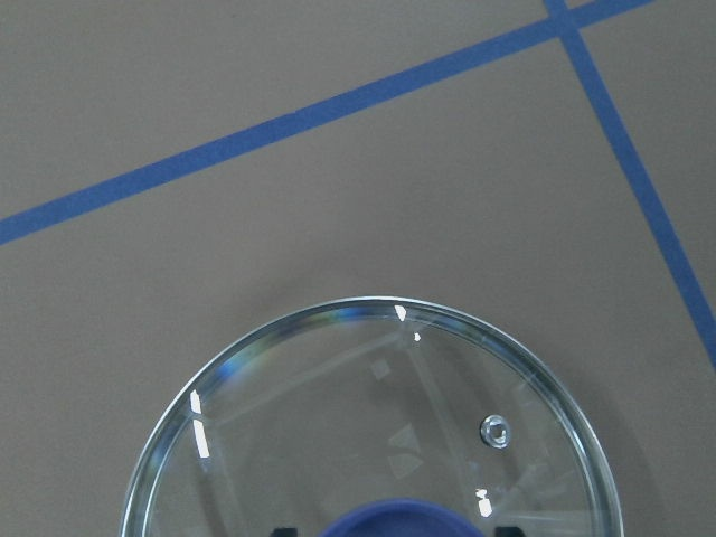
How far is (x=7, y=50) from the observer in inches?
8.92

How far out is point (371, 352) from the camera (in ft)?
0.709

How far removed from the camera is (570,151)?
236 millimetres

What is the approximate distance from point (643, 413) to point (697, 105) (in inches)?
5.67

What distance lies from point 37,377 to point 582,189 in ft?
0.817

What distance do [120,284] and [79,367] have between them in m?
0.038

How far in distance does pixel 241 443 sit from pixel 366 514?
0.070m

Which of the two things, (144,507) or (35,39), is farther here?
(35,39)

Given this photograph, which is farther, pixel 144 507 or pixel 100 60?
pixel 100 60

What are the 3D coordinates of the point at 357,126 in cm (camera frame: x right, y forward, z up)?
(0.0, 23.2, 6.4)

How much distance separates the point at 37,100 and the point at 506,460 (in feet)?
0.828

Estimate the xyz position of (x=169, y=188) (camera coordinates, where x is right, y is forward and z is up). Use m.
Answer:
(-0.082, 0.225, 0.036)

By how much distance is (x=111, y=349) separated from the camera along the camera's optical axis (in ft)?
0.714

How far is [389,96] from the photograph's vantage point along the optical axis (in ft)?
0.766

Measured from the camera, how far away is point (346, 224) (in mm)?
227

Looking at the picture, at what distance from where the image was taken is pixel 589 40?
0.790 feet

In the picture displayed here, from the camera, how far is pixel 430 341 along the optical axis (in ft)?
0.712

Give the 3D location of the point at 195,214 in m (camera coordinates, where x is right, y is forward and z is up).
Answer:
(-0.070, 0.224, 0.024)

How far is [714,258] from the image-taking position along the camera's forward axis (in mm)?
235

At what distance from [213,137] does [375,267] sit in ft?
0.300
